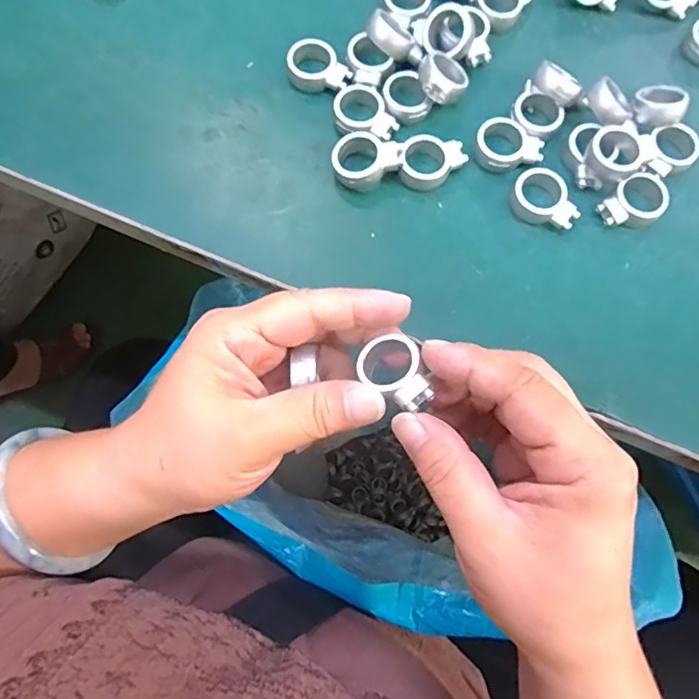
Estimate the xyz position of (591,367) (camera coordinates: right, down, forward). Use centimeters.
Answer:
(11.1, 0.8, 24.3)

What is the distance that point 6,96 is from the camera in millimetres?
279

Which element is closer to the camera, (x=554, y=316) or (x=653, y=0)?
(x=554, y=316)

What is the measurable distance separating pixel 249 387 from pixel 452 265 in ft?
0.377

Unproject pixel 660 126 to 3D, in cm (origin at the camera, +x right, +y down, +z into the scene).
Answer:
(15.7, -11.3, 27.0)

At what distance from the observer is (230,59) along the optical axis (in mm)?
288

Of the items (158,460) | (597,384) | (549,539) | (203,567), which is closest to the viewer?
(549,539)

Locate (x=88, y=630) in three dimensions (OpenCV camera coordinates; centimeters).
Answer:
(-9.3, 10.1, 19.3)

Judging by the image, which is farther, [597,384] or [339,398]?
[597,384]

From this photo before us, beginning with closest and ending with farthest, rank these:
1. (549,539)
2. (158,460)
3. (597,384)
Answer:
(549,539), (158,460), (597,384)

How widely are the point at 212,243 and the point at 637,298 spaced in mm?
204

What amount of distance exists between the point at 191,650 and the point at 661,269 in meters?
0.266

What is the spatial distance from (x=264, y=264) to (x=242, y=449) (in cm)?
9.6

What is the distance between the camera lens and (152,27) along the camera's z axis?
0.292m

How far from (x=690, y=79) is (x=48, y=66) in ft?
1.122

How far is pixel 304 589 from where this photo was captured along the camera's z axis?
30.4 centimetres

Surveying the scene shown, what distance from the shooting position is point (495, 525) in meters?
0.178

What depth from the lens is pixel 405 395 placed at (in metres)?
0.198

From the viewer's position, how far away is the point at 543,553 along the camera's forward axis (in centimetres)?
17.1

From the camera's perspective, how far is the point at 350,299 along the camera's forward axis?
206 mm

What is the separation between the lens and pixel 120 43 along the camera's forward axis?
28.8 cm

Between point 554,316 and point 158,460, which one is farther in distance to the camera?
point 554,316

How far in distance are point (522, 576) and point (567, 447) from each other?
0.044m
